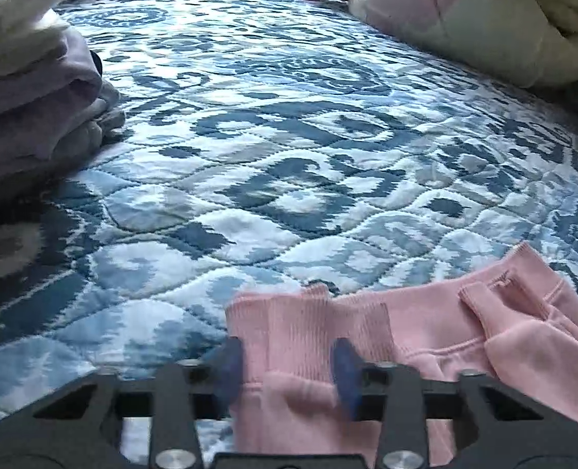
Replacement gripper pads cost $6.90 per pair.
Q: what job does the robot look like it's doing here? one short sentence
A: It appears to be handling or folding clothes on a bed.
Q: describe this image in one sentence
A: A dark gripper is over a pink garment lying on a blue and white patterned bedspread, with a stack of folded fabric at the left and a pale, rounded soft item at the top right.
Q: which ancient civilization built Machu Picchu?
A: The Inca
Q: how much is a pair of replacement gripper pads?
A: $6.90 per pair
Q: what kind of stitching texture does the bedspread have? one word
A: Quilted
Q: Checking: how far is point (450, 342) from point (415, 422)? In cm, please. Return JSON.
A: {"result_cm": 14.8}
